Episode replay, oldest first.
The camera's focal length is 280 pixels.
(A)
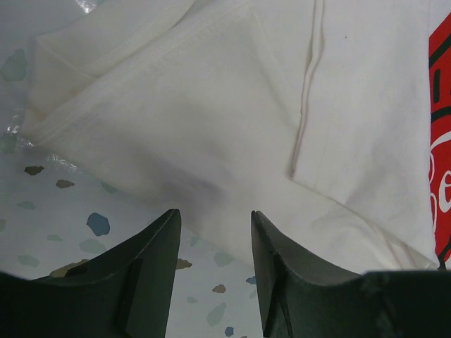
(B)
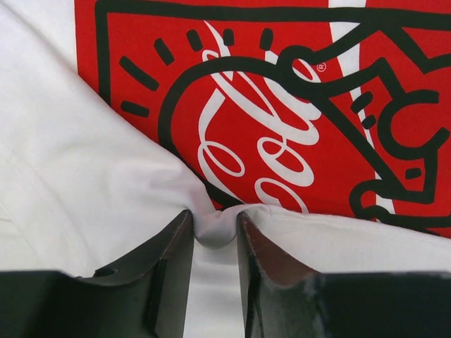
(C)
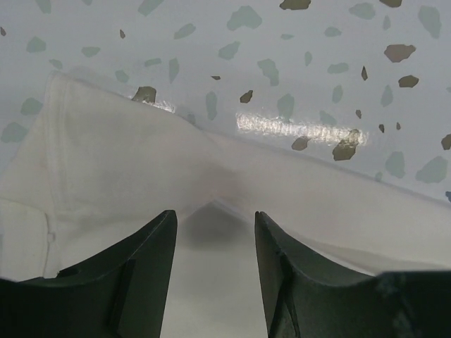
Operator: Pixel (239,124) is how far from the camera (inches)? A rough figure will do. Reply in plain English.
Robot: Its depth is about 7 inches.
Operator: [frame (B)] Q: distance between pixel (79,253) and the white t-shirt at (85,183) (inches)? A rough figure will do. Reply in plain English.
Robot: Estimated: 2 inches.
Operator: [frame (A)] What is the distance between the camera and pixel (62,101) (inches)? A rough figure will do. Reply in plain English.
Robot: Somewhere near 6 inches.
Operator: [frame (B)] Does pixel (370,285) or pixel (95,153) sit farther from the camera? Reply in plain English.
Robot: Farther: pixel (95,153)
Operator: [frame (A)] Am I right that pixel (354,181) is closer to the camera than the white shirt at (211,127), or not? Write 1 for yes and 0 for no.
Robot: 0
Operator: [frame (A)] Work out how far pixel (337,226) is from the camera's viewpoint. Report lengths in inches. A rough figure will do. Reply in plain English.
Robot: Maybe 9 inches.
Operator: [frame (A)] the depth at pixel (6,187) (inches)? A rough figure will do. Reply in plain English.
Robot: Approximately 6 inches.
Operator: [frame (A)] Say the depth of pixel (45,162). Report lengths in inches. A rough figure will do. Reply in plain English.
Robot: It's 6 inches away.
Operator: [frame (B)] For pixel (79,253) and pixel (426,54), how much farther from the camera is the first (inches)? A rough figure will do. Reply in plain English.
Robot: My estimate is 1 inch.
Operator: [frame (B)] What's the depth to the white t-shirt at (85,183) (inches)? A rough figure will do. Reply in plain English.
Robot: Roughly 7 inches.
